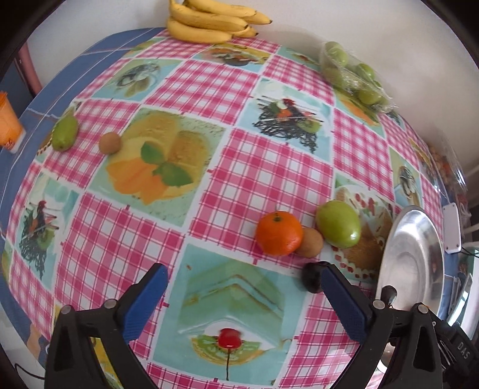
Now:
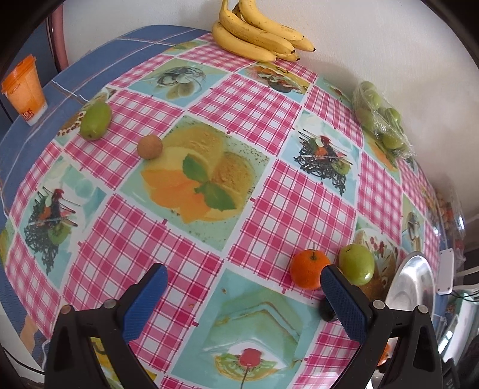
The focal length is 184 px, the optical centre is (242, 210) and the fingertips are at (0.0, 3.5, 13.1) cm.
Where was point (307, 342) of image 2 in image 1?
[294, 317]
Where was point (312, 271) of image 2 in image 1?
[277, 233]
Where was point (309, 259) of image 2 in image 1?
[272, 221]
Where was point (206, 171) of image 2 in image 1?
[162, 153]
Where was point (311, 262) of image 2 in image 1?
[275, 224]
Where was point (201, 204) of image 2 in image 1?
[158, 185]
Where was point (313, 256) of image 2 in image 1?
[277, 217]
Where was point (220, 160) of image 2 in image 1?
[175, 140]
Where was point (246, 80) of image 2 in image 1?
[200, 63]
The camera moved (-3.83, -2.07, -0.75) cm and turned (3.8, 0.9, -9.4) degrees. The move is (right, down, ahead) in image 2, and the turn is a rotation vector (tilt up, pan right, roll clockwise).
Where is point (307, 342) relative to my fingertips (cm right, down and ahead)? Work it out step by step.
In image 1: (294, 317)
Lens distortion: too large to triangulate
Depth ≈ 14.5 cm
Right of the camera ≈ 6.6 cm
Down from the camera ≈ 13.5 cm
From the fingertips = (right, down, depth) − fingertips = (6.6, 13.5, 14.5) − (0.0, 3.5, 13.1) = (6.6, 10.0, 1.4) cm
Between the fingers? no
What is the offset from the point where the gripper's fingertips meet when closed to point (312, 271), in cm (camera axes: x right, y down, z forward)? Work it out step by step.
In image 1: (277, 233)
Lens distortion: too large to triangulate
Depth ≈ 14.0 cm
Right of the camera ≈ 5.8 cm
Down from the camera ≈ 5.0 cm
From the fingertips = (right, down, depth) − fingertips = (5.8, 5.0, 14.0) − (0.0, 3.5, 13.1) = (5.8, 1.5, 0.9) cm
Between the fingers? no
